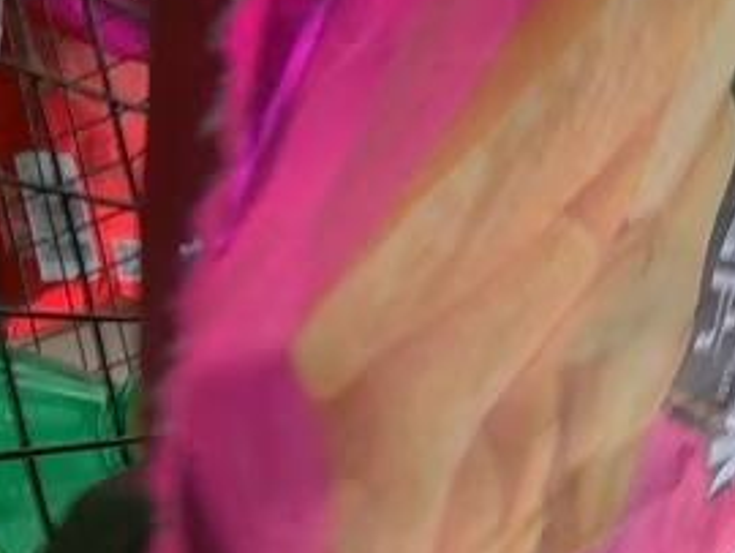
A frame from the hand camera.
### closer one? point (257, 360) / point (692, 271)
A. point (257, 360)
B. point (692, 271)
A

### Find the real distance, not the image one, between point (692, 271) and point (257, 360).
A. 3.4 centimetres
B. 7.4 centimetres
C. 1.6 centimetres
B

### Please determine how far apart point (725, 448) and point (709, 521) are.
1.1 centimetres

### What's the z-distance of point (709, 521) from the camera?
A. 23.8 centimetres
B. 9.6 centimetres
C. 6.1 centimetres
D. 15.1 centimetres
D

